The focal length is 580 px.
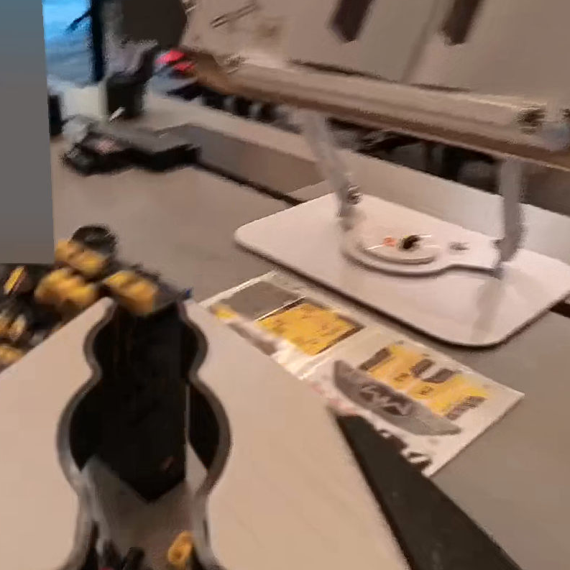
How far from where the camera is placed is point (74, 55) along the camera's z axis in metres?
4.869

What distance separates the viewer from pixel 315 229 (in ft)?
1.744

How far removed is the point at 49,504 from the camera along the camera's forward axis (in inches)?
2.78

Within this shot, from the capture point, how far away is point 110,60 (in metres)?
3.426

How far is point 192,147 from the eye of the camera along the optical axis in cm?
66.1

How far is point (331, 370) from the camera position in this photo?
360 millimetres

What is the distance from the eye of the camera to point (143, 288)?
204 mm

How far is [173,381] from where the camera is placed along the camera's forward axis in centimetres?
23.0

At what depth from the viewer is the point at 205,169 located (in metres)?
0.669
